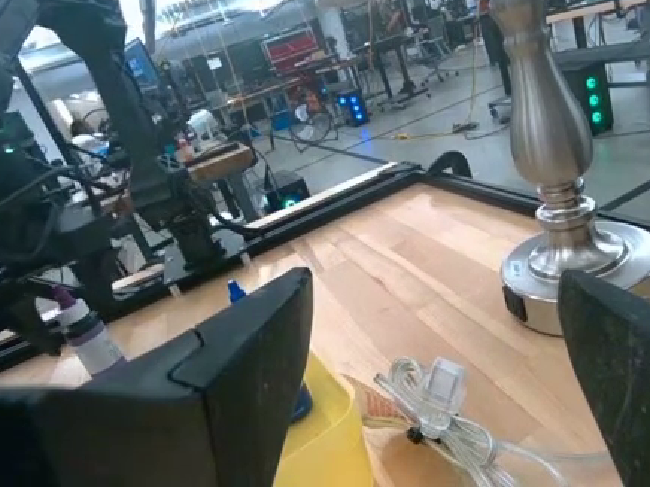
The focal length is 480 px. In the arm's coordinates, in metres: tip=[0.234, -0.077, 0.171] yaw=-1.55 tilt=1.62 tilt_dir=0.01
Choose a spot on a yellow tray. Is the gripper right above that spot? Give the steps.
Yellow tray: pixel (324, 450)
Going straight down, the gripper lands: below the image
Gap right in the image ≈ -0.094 m
Gap up in the image ≈ 0.111 m
Image right, in the arm's axes = (cos(yaw), sin(yaw)) = (cos(-1.55), sin(-1.55)) = (0.021, -1.000)
Image up, in the arm's axes = (-sin(yaw), cos(yaw)) = (1.000, 0.021)
Move = gap right × image right + gap up × image up = -0.094 × (0.021, -1.000) + 0.111 × (1.000, 0.021) = (0.109, 0.096) m
Target = tip + move = (0.234, -0.077) + (0.109, 0.096) = (0.343, 0.019) m
Length of the move = √(0.109² + 0.096²) = 0.145 m
Lined up (within 0.02 m)? 0.145 ≥ 0.02, so no
